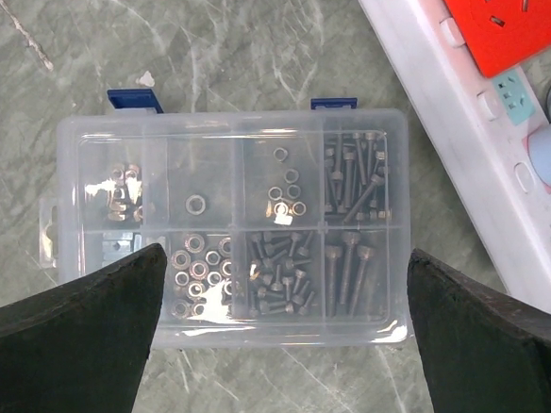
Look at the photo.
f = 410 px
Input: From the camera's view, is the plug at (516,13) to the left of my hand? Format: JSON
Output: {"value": false}
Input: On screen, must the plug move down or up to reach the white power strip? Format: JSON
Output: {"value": "down"}
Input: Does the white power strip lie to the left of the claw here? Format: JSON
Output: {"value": false}
